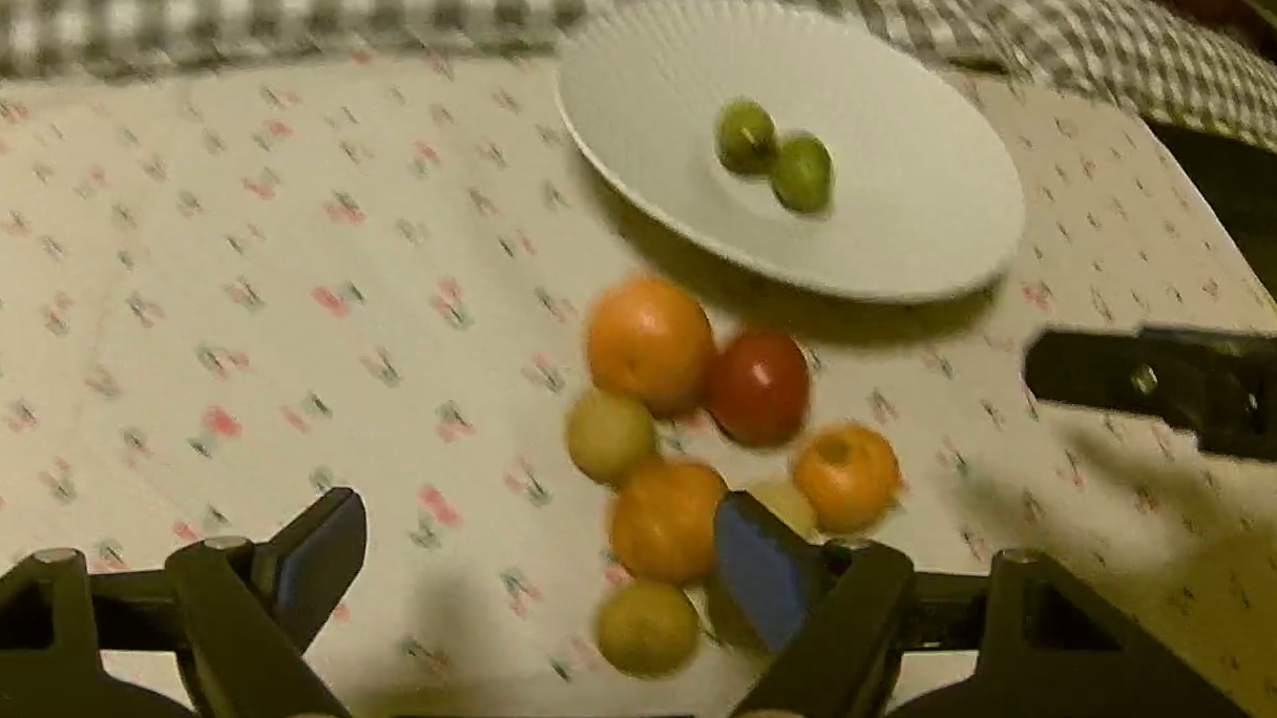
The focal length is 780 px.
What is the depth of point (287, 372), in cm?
25.3
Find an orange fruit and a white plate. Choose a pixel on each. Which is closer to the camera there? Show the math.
Orange fruit: at (647, 328), depth: about 23.5 cm
White plate: at (927, 199), depth: about 31.8 cm
Compare the depths: 23.5 < 31.8
Closer: orange fruit
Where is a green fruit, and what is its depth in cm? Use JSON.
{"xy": [799, 175], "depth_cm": 31.1}
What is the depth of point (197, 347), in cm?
25.5
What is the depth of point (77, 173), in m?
0.31
